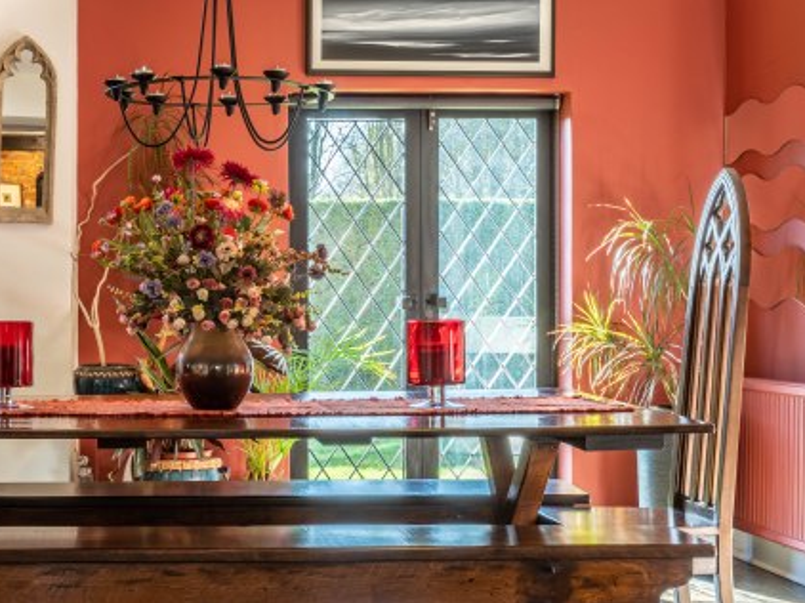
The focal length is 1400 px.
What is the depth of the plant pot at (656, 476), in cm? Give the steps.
Edge pixels: (663, 437), (663, 507)
Real size ~ 23.4 cm
Apparent size = 507 - 437 = 70 px
Depth = focal length * real size / apparent size = 1400 * 23.4 / 70 = 468.0 cm
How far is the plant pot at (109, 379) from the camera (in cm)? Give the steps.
Edge pixels: (73, 379), (142, 379)
Real size ~ 22.5 cm
Apparent size = 142 - 73 = 69 px
Depth = focal length * real size / apparent size = 1400 * 22.5 / 69 = 456.5 cm
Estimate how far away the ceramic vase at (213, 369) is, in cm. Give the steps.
Edge pixels: (213, 327), (213, 412)
Real size ~ 20.2 cm
Apparent size = 412 - 327 = 85 px
Depth = focal length * real size / apparent size = 1400 * 20.2 / 85 = 332.7 cm
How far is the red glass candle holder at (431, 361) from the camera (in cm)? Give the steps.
Edge pixels: (435, 319), (435, 405)
Real size ~ 20.3 cm
Apparent size = 405 - 319 = 86 px
Depth = focal length * real size / apparent size = 1400 * 20.3 / 86 = 330.5 cm
